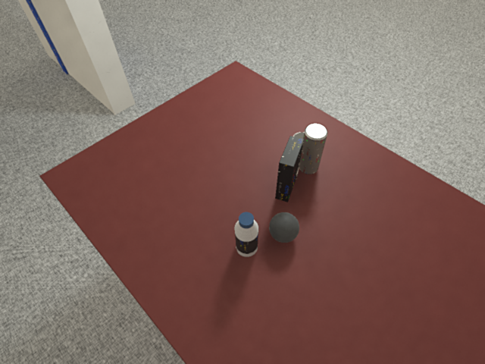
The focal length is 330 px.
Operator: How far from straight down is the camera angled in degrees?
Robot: 37
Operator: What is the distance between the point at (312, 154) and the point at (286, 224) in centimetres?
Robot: 19.6
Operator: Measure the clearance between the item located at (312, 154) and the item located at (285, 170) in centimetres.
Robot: 1.7
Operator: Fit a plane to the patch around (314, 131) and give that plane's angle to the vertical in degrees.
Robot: 90
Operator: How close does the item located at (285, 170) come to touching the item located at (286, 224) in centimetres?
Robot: 5.6
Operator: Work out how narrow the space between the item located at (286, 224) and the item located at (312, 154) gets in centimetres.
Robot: 15.3
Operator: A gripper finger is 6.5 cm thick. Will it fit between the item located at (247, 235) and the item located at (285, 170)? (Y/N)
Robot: Y
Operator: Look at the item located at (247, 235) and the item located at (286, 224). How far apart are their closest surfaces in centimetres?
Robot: 3.1
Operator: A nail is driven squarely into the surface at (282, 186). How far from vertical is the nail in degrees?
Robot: 90
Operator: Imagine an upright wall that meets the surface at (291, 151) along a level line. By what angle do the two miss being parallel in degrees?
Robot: 90
